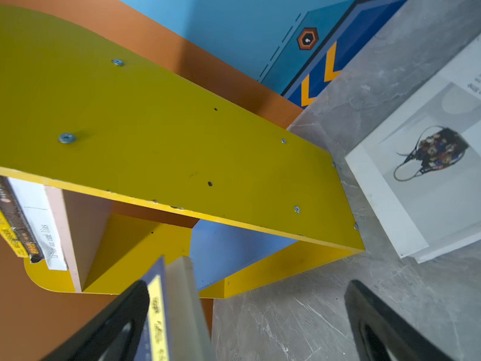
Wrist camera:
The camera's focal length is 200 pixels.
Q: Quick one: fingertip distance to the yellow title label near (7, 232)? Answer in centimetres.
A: 28.8 cm
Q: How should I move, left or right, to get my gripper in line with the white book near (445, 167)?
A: right
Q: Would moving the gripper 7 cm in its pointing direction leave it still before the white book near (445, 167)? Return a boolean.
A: true
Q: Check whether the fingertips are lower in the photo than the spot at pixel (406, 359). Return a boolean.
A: false
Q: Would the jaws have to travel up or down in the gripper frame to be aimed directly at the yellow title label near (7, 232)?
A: down
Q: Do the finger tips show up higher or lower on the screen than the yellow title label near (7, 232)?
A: lower
